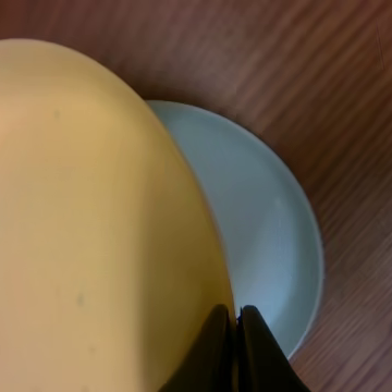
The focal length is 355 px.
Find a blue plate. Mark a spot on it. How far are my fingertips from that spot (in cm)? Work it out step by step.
Where the fingertips would meet: pixel (232, 324), depth ≈ 9.5 cm
Blue plate: pixel (262, 228), depth ≈ 20.9 cm
Forward = object depth - fingertip depth = 20.9 - 9.5 = 11.4 cm
Right of the fingertips ≈ 1.8 cm
Down from the fingertips ≈ -1.5 cm
Total distance = √(forward² + right² + down²) = √(11.4² + 1.8² + (-1.5)²) = 11.6 cm
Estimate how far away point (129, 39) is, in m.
0.196
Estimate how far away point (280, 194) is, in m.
0.204
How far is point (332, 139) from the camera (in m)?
0.197
